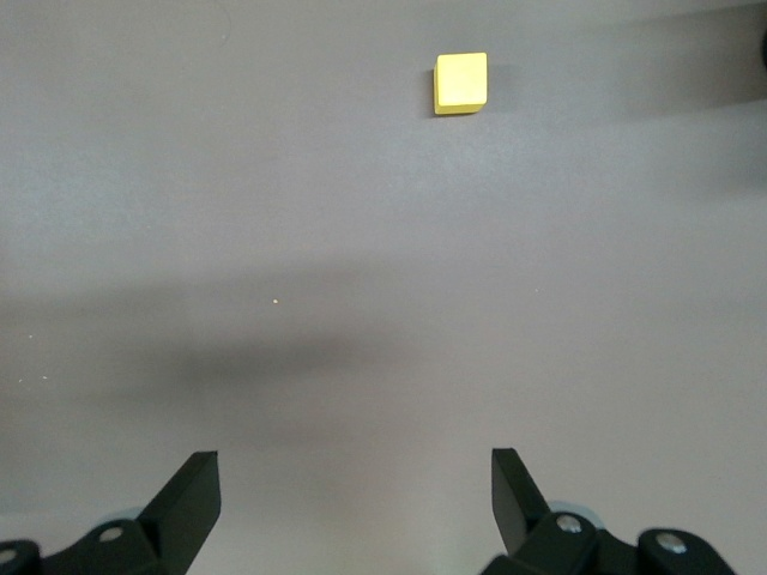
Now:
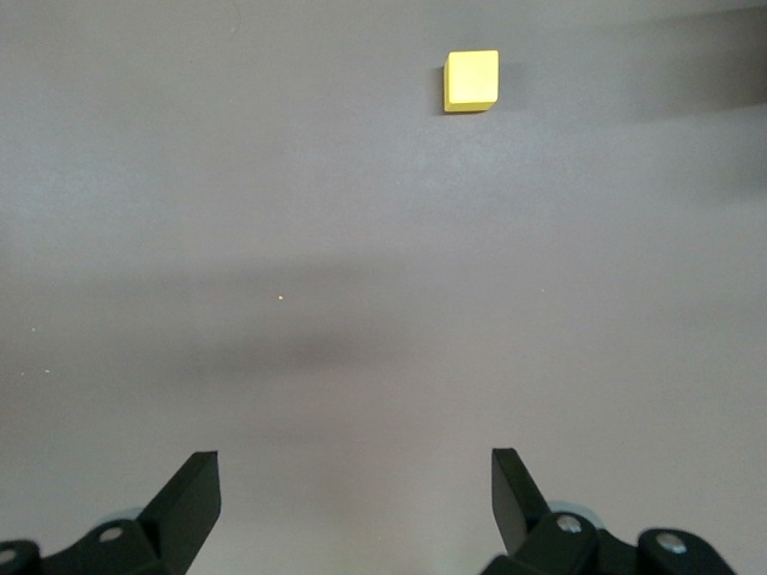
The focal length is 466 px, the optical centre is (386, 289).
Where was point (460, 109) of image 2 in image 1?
[450, 111]
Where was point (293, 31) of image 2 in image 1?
[283, 37]
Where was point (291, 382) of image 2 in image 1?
[287, 385]
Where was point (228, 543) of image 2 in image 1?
[227, 547]
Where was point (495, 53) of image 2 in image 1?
[483, 55]
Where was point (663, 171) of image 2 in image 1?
[654, 170]
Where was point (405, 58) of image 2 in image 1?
[395, 61]
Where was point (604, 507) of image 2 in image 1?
[602, 506]
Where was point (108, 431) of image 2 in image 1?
[106, 437]
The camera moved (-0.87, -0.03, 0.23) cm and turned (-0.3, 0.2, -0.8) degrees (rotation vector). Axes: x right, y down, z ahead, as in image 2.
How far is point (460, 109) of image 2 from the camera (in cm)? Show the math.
In image 1: (450, 111)
Lens distortion: small
Corrected for the turn = (450, 111) rotated by (0.3, -0.2, 0.8) degrees = (451, 109)
Shift in x = 451 − 460 = -9 px, too small to triangulate
Estimated depth ≈ 49.9 cm
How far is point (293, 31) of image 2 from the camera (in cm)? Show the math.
In image 1: (283, 37)
Lens distortion: small
Corrected for the turn = (283, 37) rotated by (0.3, -0.2, 0.8) degrees = (285, 32)
Shift in x = 285 − 293 = -8 px, too small to triangulate
Estimated depth ≈ 50.0 cm
